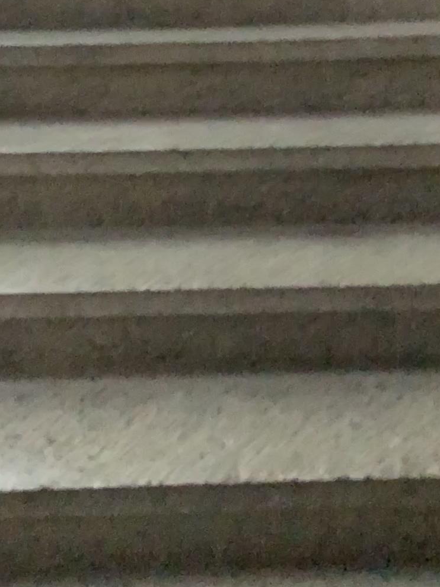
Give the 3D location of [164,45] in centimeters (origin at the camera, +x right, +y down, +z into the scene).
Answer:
(-12, -53, 196)

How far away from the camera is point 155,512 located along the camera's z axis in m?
1.27

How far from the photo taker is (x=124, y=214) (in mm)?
1747

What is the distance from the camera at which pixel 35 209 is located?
1.76 meters

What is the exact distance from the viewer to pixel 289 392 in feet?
4.77

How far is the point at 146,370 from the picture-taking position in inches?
60.0

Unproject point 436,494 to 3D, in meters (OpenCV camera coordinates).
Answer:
(0.29, 0.27, 1.25)

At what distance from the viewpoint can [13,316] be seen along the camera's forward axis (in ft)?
4.83

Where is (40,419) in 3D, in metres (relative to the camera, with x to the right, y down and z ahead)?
(-0.27, 0.19, 1.40)

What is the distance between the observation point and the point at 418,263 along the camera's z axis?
1.54 metres

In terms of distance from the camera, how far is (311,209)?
68.0 inches

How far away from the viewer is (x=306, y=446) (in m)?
1.31
